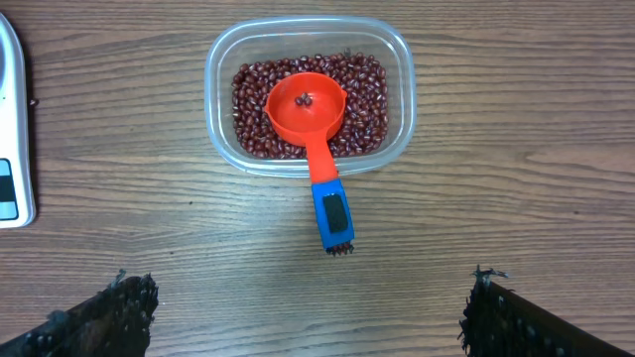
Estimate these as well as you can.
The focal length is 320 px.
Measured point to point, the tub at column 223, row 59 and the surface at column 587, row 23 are 36.3 cm apart.
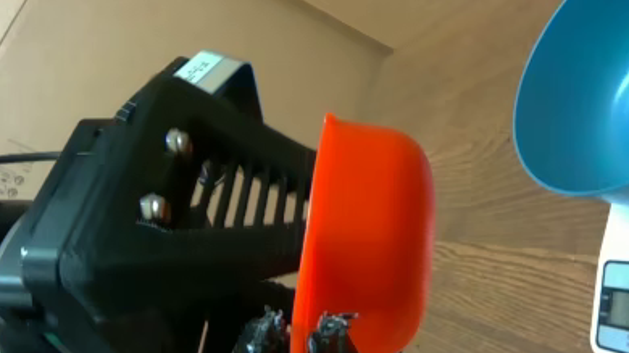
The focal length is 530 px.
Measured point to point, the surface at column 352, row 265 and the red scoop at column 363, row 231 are 0.7 cm apart.
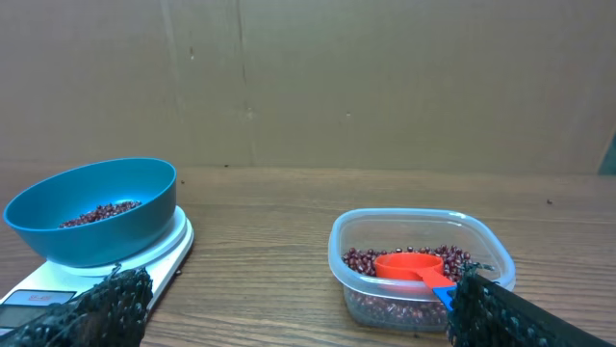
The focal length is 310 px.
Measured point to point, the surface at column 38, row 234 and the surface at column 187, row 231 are 15.5 cm apart.
